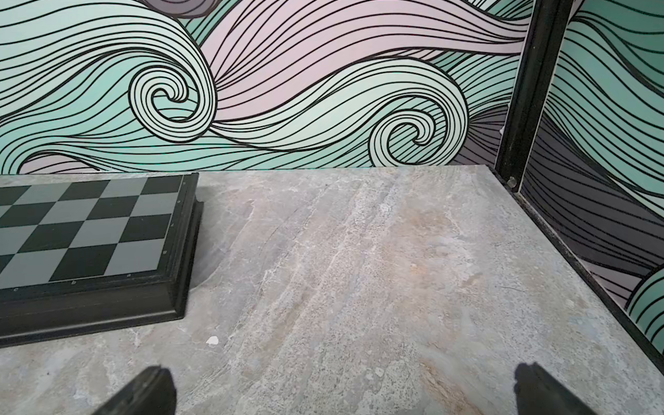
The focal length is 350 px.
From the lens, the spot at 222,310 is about 285 mm away.
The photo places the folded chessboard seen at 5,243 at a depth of 289 mm.
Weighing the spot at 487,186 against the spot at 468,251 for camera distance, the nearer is the spot at 468,251.
